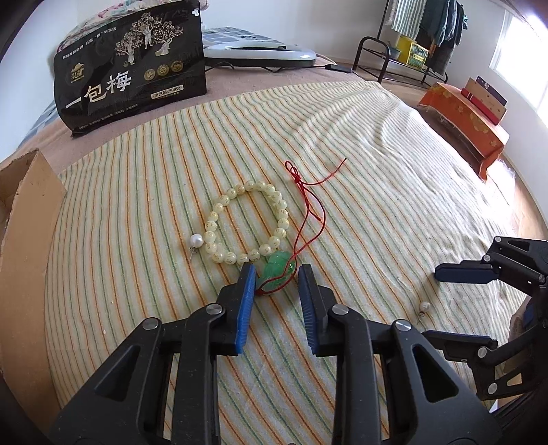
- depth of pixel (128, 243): 12.1 centimetres.
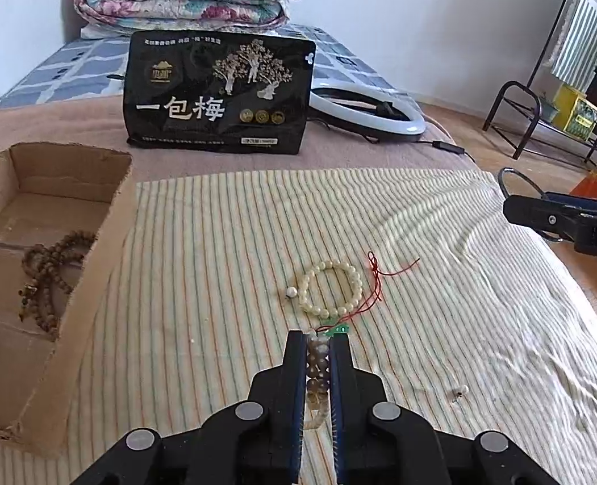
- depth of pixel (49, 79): 59.7 centimetres.
